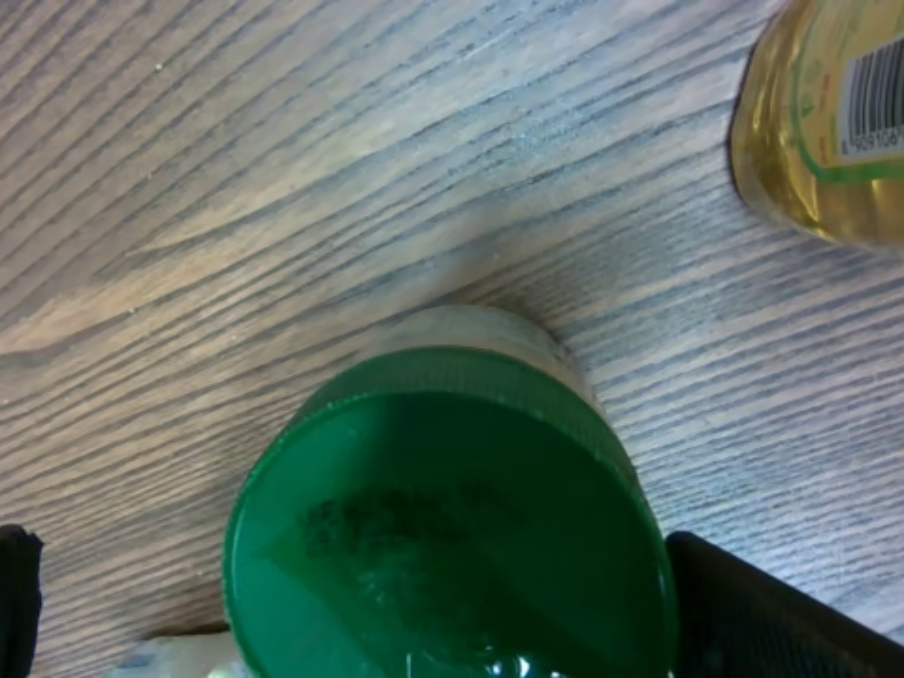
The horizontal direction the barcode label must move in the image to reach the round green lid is left.
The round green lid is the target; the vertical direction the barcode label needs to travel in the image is down.
